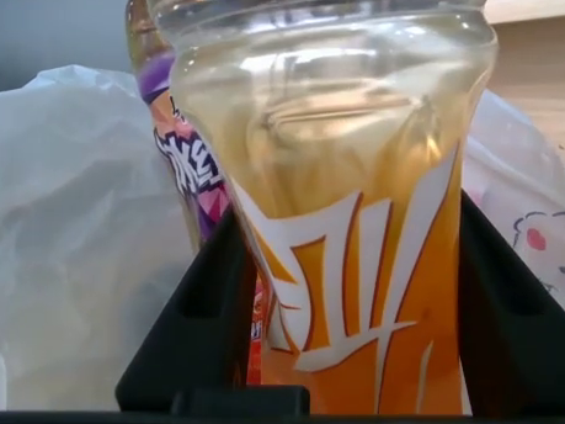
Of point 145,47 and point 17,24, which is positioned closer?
point 145,47

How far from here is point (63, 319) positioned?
8.27 inches

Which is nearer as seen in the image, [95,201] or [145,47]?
[145,47]

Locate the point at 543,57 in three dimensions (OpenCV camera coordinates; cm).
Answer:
(23.3, -13.9, 33.6)

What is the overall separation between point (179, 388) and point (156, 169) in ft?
0.56

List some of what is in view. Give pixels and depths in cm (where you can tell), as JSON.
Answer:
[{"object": "purple-capped bottle", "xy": [192, 163], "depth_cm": 15.6}, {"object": "orange-labelled bottle", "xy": [345, 238]}]

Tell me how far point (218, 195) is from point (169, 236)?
9.7 cm

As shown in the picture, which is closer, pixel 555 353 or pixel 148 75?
pixel 555 353

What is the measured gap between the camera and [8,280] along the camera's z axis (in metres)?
0.19

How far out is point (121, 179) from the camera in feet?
0.71

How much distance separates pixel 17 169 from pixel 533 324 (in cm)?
19.1

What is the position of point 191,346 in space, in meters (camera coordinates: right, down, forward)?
(-0.016, 0.024, 0.074)

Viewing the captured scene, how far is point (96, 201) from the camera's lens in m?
0.22

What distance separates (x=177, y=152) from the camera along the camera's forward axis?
0.16 m

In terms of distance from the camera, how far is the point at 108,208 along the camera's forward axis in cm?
22.4

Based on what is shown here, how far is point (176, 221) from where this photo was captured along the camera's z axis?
0.787 ft

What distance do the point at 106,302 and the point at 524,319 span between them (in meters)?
0.21

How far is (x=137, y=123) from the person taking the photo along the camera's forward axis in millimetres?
200
